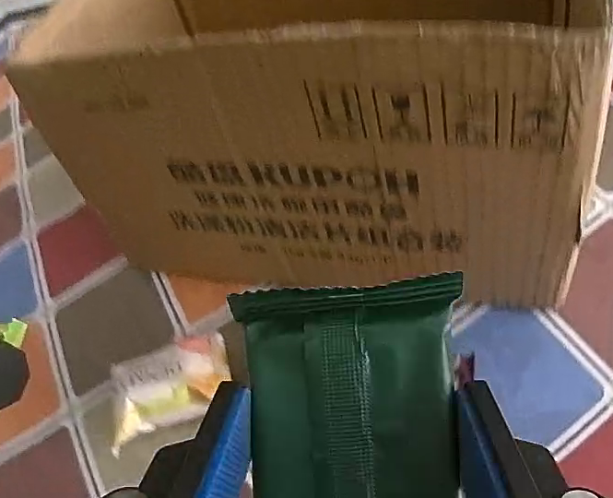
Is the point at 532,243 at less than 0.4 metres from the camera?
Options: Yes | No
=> Yes
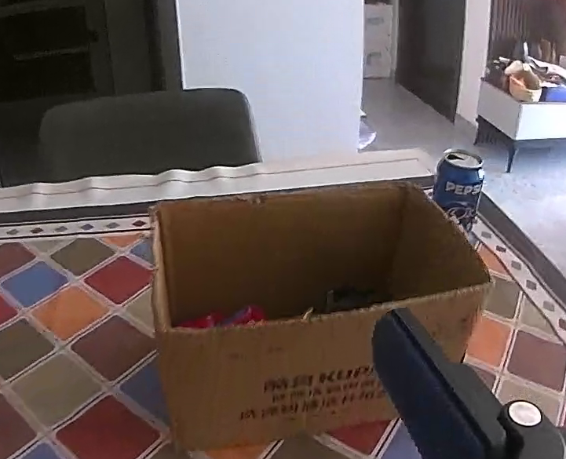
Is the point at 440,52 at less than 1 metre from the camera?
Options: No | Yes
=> No
